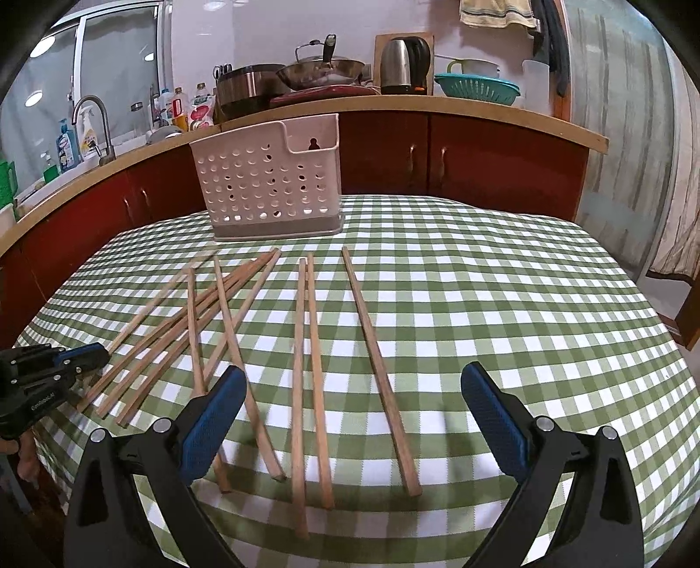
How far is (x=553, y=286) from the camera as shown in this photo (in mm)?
220

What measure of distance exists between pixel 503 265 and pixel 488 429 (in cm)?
21.7

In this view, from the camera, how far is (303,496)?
0.339 feet

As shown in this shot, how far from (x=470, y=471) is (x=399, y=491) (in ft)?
0.13

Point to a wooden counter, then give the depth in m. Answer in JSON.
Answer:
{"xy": [438, 105], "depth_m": 0.441}

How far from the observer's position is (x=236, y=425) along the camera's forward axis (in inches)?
5.32

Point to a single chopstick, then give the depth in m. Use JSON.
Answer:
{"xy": [376, 367], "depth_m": 0.161}

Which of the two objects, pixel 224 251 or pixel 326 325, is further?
pixel 224 251

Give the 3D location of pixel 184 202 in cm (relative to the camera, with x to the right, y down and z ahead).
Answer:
(-56.0, -30.9, 72.7)

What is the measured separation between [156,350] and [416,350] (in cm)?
20.7

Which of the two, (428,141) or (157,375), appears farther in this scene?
(428,141)

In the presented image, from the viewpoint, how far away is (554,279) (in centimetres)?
22.9

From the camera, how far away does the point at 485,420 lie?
8.6 centimetres

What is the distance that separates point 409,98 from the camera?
1.507 ft

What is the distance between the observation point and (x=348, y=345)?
0.18 meters

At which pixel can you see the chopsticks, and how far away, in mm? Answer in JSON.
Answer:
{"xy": [298, 371], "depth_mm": 162}

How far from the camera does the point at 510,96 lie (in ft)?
1.81

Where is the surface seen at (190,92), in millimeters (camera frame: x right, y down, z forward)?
(-770, -965, 822)

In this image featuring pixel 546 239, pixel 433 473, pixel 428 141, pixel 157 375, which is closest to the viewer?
pixel 433 473

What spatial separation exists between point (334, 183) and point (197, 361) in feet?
0.77
